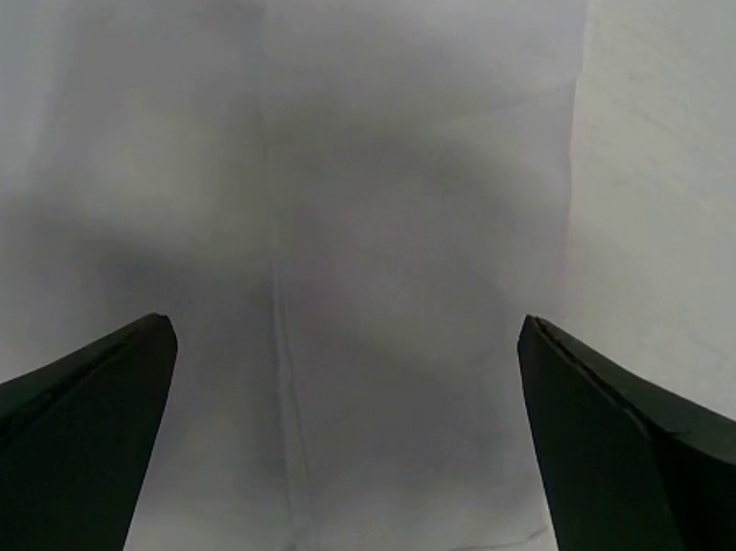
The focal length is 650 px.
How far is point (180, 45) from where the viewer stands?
142 millimetres

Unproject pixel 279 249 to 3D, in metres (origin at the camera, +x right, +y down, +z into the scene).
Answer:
(-0.022, -0.007, 0.161)

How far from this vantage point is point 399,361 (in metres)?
0.177

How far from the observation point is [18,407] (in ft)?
0.294

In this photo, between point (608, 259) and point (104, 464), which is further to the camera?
point (608, 259)

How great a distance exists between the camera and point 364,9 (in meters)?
0.144

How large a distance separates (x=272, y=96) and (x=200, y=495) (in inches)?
4.45

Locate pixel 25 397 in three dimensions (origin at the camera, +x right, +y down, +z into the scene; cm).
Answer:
(-4.9, 1.8, 9.3)

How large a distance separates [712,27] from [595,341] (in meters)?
0.087

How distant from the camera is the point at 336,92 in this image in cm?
15.0

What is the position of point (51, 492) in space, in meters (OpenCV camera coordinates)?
(-0.046, 0.031, 0.094)

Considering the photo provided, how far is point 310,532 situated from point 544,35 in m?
0.152

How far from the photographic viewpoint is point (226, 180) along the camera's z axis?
0.154 m

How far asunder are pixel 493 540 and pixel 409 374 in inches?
2.66

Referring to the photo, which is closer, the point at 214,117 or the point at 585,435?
the point at 585,435

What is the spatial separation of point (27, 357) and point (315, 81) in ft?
0.329

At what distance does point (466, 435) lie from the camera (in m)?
0.188

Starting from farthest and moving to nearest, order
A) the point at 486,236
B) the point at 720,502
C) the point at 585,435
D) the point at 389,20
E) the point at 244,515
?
the point at 244,515 > the point at 486,236 > the point at 389,20 > the point at 585,435 > the point at 720,502

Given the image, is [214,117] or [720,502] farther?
[214,117]

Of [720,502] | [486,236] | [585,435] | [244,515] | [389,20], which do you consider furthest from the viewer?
[244,515]

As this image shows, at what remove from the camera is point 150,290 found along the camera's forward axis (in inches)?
6.34

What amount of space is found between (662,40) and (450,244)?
72 millimetres

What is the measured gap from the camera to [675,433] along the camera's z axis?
82 mm
